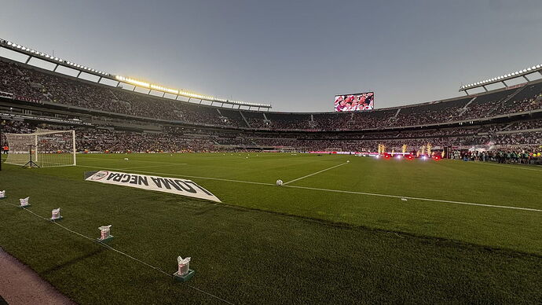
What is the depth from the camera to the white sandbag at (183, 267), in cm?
245.3
